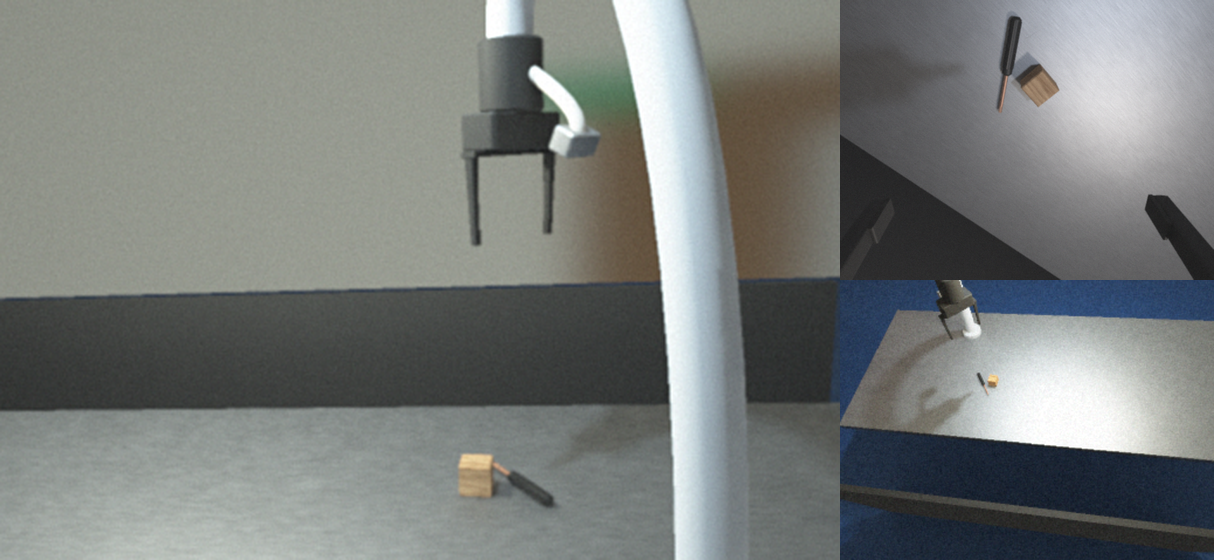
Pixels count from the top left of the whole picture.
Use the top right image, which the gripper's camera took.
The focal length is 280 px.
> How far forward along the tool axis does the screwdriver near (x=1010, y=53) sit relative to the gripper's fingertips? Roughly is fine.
Around 28 cm.
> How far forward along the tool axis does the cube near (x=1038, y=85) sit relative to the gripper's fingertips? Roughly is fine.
Around 25 cm.
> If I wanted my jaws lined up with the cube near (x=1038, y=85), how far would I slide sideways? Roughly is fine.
Right 3 cm.
